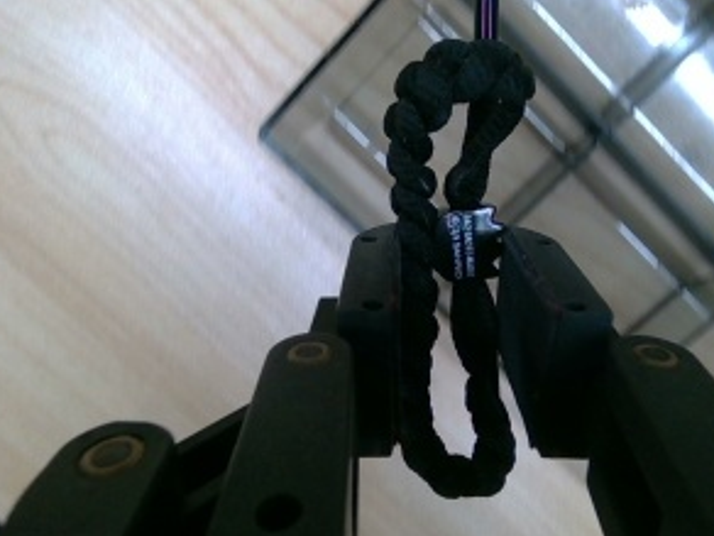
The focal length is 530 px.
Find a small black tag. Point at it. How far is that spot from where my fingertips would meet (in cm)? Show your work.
Where the fingertips would meet: pixel (449, 282), depth ≈ 11.2 cm
Small black tag: pixel (468, 236), depth ≈ 9.8 cm
Ahead = object depth − fingertip depth = 9.8 − 11.2 = -1.4 cm
Right of the fingertips ≈ 0.2 cm
Down from the fingertips ≈ -0.9 cm
Straight-line distance = √(ahead² + right² + down²) = √((-1.4)² + 0.2² + (-0.9)²) = 1.7 cm
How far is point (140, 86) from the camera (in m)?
0.168
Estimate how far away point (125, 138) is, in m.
0.172
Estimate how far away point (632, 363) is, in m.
0.068
